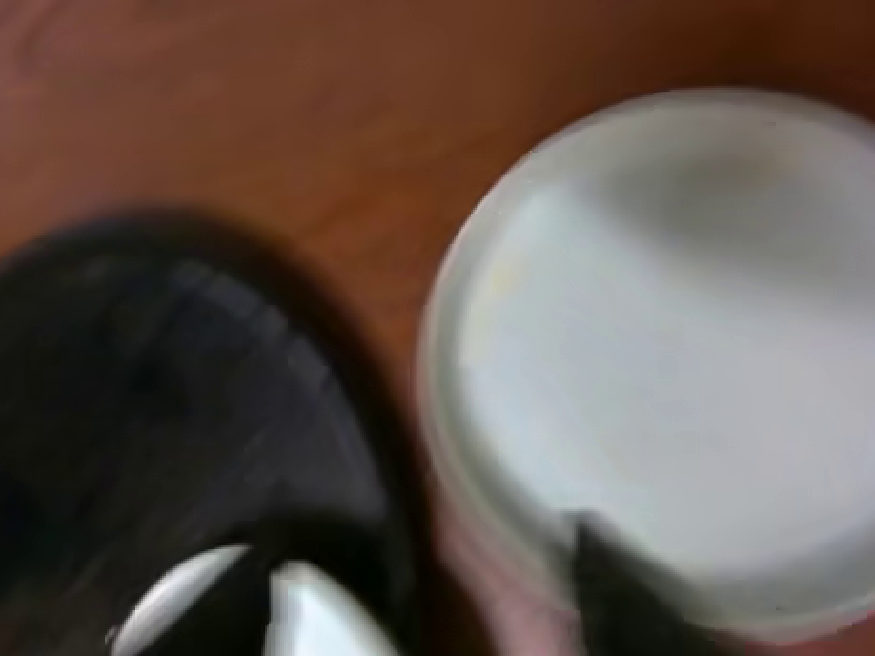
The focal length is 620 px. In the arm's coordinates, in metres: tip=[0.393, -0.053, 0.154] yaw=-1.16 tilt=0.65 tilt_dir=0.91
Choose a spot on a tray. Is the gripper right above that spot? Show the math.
Tray: pixel (48, 420)
Where the gripper would land: (543, 483)
Error right in the picture ≈ -0.271 m
Error up in the picture ≈ 0.022 m
Picture right, in the arm's axes = (cos(yaw), sin(yaw)) = (cos(-1.16), sin(-1.16)) = (0.399, -0.917)
Picture up, in the arm's axes = (-sin(yaw), cos(yaw)) = (0.917, 0.399)
Move = error right × picture right + error up × picture up = -0.271 × (0.399, -0.917) + 0.022 × (0.917, 0.399) = (-0.088, 0.257) m
New position = tip + move = (0.393, -0.053) + (-0.088, 0.257) = (0.305, 0.204) m
Length of the move = √((-0.088)² + 0.257²) = 0.272 m
Lined up (within 0.02 m)? 0.272 ≥ 0.02, so no
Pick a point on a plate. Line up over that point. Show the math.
Plate: pixel (755, 327)
Where the gripper would land: (543, 483)
Error right in the picture ≈ 0.077 m
Error up in the picture ≈ 0.058 m
Picture right, in the arm's axes = (cos(yaw), sin(yaw)) = (cos(-1.16), sin(-1.16)) = (0.399, -0.917)
Picture up, in the arm's axes = (-sin(yaw), cos(yaw)) = (0.917, 0.399)
Move = error right × picture right + error up × picture up = 0.077 × (0.399, -0.917) + 0.058 × (0.917, 0.399) = (0.084, -0.047) m
New position = tip + move = (0.393, -0.053) + (0.084, -0.047) = (0.477, -0.100) m
Length of the move = √(0.084² + (-0.047)²) = 0.096 m
Lined up before moving (within 0.02 m)? 0.096 ≥ 0.02, so no
